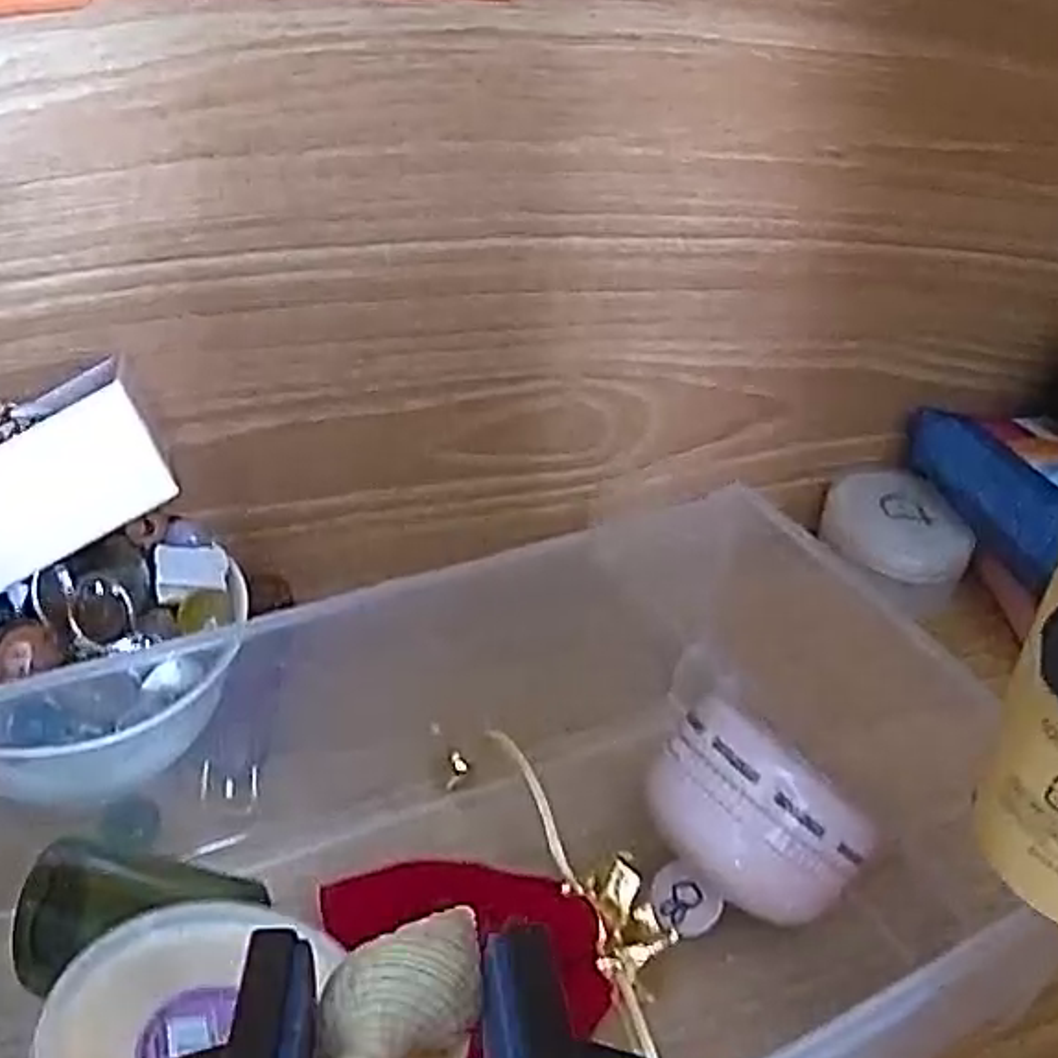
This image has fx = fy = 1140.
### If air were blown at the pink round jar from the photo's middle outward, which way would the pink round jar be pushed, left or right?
right

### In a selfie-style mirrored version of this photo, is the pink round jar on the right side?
no

